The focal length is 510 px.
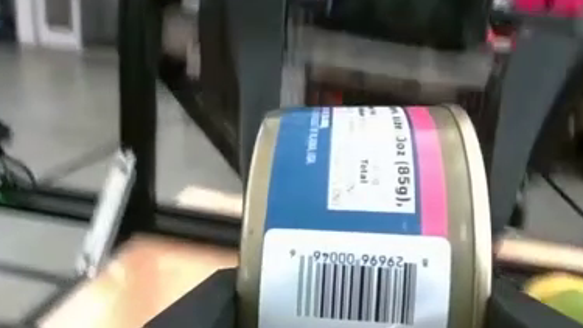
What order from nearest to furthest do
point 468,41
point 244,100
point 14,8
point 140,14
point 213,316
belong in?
point 213,316 → point 244,100 → point 468,41 → point 140,14 → point 14,8

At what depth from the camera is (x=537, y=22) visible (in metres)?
0.159

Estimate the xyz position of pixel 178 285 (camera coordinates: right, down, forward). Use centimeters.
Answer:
(-12.0, 12.8, 52.6)

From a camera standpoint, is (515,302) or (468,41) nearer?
(515,302)

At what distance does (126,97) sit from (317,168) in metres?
0.525

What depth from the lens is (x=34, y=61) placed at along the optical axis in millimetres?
5440

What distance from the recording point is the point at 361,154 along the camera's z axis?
0.096m

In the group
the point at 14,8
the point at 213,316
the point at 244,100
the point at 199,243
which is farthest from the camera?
the point at 14,8

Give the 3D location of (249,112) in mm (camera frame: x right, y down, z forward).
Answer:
(-12, -14, 140)

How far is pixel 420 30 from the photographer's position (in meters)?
0.183

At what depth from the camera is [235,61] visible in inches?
6.05

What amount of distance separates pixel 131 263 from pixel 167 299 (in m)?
0.085

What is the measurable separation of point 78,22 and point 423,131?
5.641 m

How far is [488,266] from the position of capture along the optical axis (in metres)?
0.085

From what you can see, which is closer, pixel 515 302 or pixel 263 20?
pixel 515 302

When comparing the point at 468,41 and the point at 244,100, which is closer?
the point at 244,100

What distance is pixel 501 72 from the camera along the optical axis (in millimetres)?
154

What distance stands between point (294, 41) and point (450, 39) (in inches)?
2.20

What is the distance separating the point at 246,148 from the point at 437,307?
69 mm

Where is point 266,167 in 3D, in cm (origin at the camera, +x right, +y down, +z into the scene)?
(-0.5, 0.1, 9.7)

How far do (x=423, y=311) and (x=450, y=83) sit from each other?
11.9cm

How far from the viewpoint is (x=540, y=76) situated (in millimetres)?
152

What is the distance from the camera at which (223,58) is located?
17.7 cm
